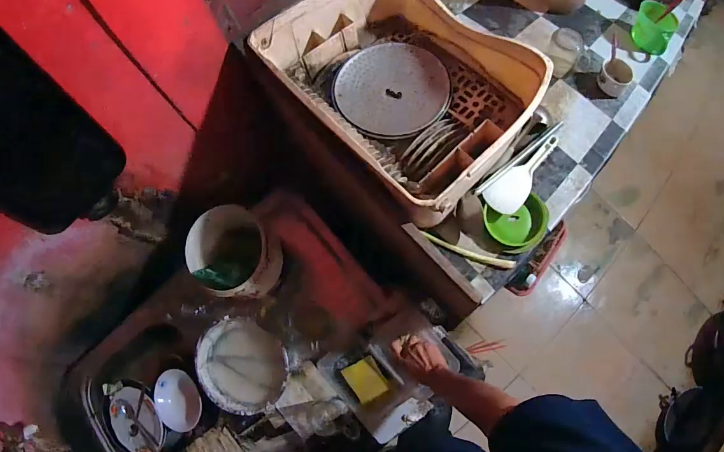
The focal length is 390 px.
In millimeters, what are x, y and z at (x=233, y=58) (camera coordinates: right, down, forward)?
(-278, -347, 749)

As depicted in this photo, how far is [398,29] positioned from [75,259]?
0.877 metres

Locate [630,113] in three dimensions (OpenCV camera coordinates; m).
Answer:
(0.551, -0.216, 0.645)

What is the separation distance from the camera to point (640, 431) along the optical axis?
1.080 m

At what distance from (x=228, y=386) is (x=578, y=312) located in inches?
48.55

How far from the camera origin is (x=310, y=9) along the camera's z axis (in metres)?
0.649

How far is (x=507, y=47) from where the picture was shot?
1.925 feet

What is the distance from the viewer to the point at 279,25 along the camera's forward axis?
63.8 centimetres

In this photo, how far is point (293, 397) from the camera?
0.794m

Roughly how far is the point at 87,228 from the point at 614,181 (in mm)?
1753

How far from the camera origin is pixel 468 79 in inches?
27.09

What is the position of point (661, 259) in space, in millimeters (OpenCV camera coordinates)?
(1294, 196, 1352)

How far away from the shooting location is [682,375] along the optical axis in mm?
1123

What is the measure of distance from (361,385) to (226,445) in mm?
365

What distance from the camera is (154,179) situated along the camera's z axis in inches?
29.37

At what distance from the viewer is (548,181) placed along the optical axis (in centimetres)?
63.6

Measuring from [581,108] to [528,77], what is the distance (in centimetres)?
17.2
